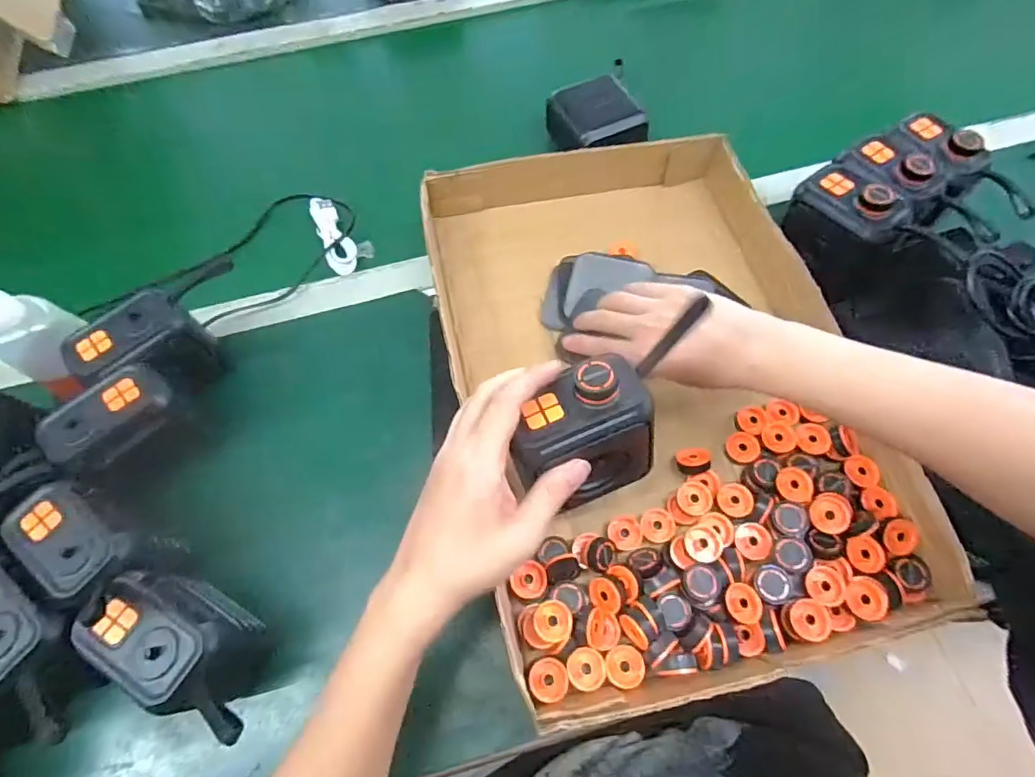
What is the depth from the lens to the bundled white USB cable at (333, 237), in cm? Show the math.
Edges: (322, 198), (349, 275)
Real size across the view ≈ 8.6 cm
Apparent size = √((349 - 322)² + (275 - 198)²) = 82 px
Focal length ≈ 530 px
Depth = focal length × real size / apparent size = 530 × 8.6 / 82 = 55.6 cm
